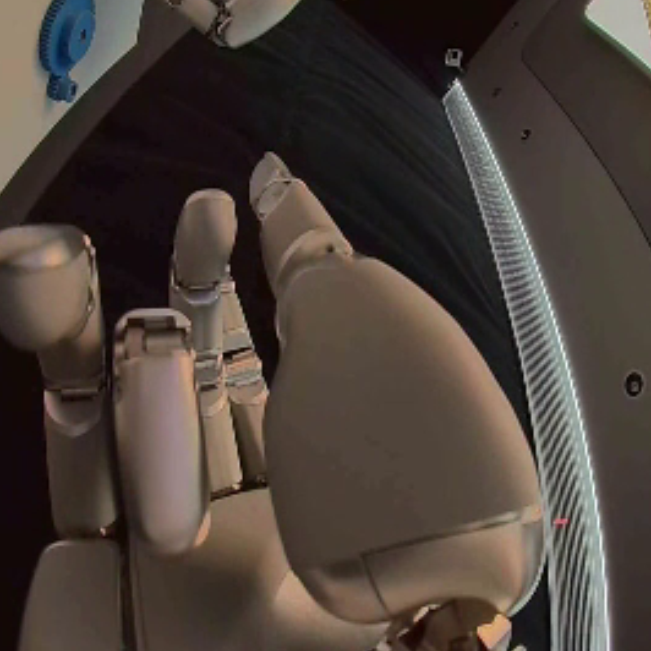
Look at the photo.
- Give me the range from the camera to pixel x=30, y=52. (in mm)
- Approx. 132 mm
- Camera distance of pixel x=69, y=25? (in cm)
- Approx. 14.6 cm
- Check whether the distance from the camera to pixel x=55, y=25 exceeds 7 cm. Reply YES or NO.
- YES
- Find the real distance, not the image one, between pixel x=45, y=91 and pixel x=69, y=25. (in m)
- Approx. 0.048 m
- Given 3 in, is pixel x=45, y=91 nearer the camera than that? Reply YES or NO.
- NO
